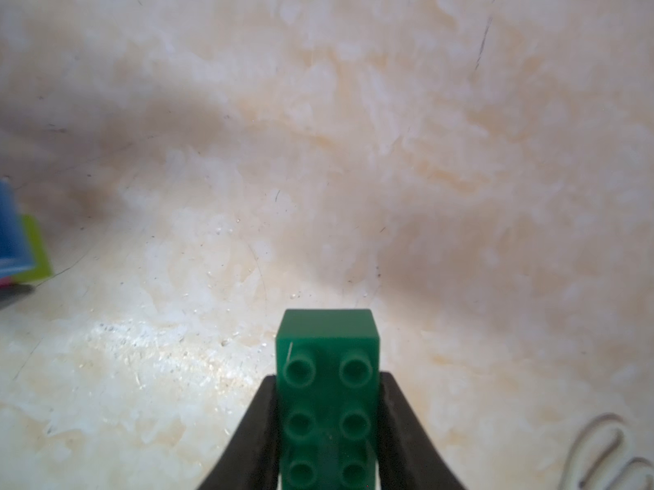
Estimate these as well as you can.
pixel <650, 343> depth (from camera): 0.25 m.
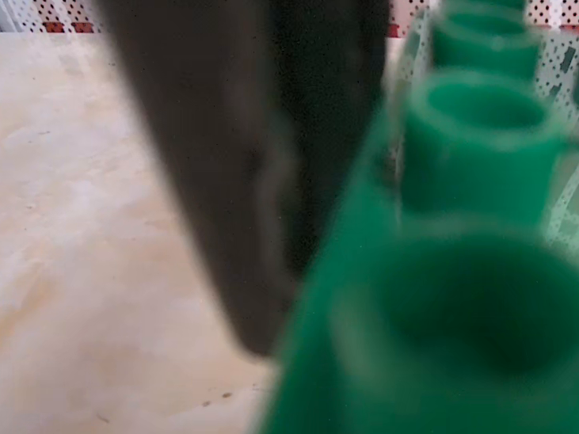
pixel <158, 422> depth (from camera): 0.16 m.
